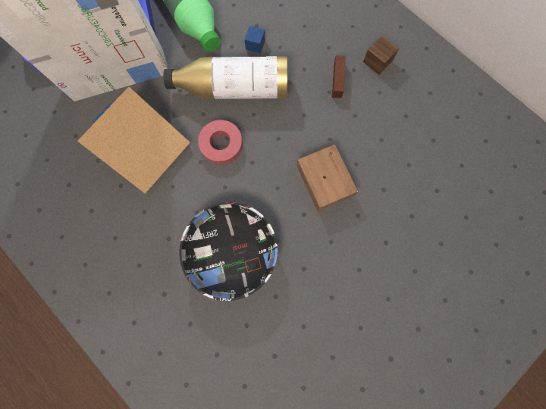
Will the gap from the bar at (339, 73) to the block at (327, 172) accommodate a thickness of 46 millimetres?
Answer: Yes
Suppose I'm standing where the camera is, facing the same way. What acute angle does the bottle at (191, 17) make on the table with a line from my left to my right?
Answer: 59°
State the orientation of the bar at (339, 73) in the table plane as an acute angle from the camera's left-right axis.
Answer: 85°
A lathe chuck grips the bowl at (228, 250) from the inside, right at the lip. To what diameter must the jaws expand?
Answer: 131 millimetres
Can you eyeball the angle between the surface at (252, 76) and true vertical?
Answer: 65°
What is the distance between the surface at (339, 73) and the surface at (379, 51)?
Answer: 70 millimetres
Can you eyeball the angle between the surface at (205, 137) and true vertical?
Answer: 90°
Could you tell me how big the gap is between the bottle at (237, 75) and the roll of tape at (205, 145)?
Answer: 34 millimetres
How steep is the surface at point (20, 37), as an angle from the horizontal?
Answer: 90°
